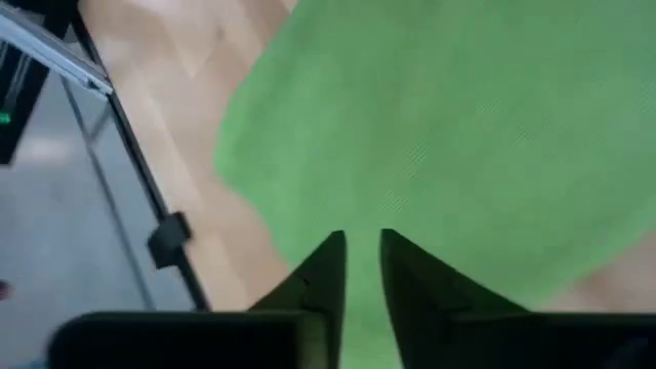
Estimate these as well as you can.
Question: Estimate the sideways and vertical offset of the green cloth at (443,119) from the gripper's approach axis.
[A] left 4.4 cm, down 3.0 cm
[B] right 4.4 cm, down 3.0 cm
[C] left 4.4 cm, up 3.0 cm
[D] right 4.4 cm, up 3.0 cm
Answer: [D]

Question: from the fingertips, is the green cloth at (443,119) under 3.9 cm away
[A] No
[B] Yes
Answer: [A]

